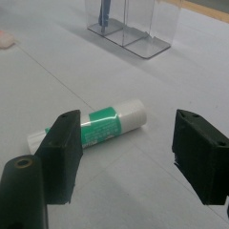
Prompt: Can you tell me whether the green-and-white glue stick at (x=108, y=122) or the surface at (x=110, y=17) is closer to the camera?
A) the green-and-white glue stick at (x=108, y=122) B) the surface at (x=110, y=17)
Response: A)

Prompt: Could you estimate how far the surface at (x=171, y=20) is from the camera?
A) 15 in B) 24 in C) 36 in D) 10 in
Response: D)

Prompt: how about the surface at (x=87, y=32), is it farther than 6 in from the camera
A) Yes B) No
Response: A)

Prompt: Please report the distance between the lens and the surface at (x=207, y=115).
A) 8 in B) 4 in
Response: A)

